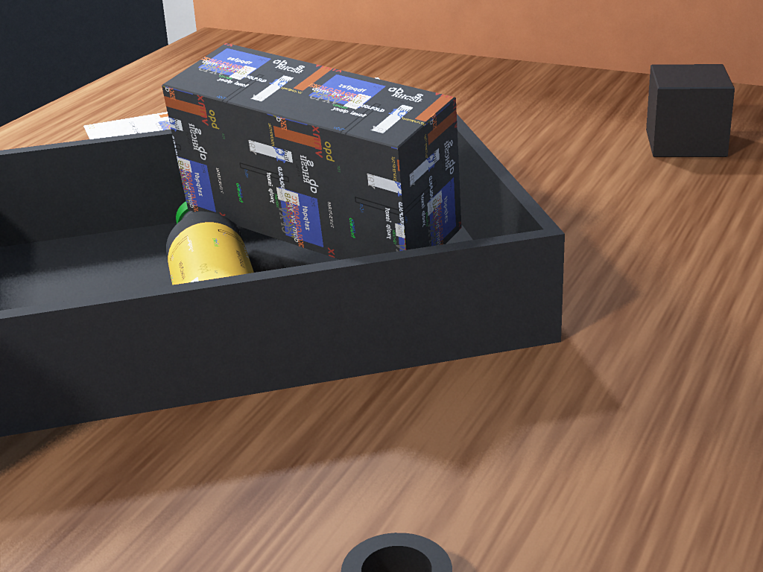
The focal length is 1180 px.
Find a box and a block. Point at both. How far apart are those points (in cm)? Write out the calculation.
Box: pixel (316, 153), depth ≈ 72.5 cm
Block: pixel (689, 110), depth ≈ 96.7 cm
Difference across the image ≈ 29.9 cm
Depth difference = 96.7 − 72.5 = 24.2 cm
Total distance = √(difference across the image² + depth difference²) = √(29.9² + 24.2²) = 38.5 cm
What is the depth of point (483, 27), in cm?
123.5
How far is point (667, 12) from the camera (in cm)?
114.2
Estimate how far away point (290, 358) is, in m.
0.695
